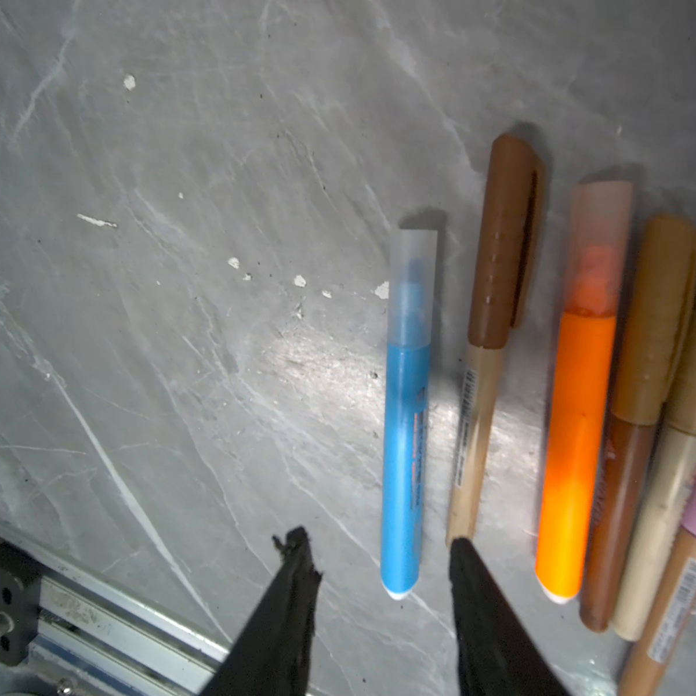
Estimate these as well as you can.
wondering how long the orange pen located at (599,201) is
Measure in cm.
Roughly 13.4 cm at its longest.

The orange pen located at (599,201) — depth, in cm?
Roughly 11.5 cm.

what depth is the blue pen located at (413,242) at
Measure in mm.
127 mm from the camera.

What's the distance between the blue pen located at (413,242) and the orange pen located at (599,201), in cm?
Looks like 5.5 cm.

